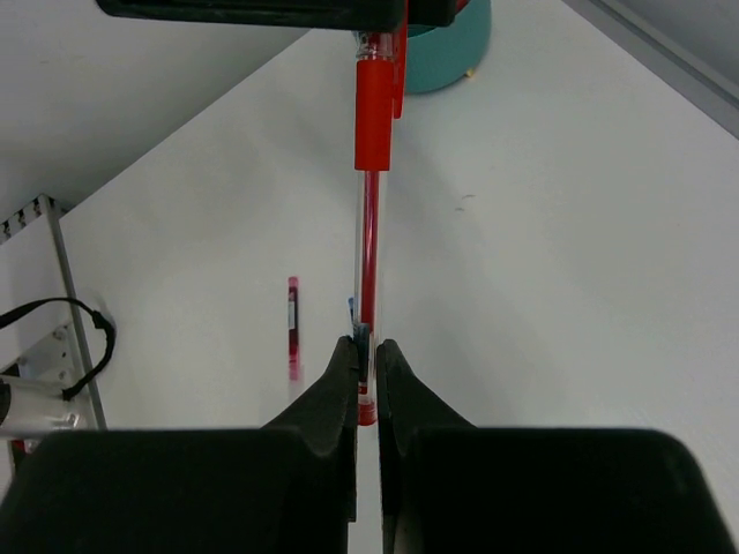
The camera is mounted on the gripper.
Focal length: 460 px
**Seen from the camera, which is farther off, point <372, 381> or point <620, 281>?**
point <620, 281>

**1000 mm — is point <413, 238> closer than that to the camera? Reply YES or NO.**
YES

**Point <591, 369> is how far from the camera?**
about 378 mm

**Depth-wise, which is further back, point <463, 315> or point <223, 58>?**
point <223, 58>

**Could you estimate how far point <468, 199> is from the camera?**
about 463 mm

